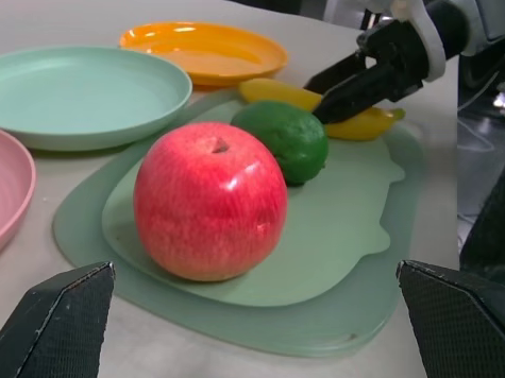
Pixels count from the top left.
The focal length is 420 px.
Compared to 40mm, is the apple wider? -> Yes
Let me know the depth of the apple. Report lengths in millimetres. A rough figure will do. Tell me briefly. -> Close to 180mm.
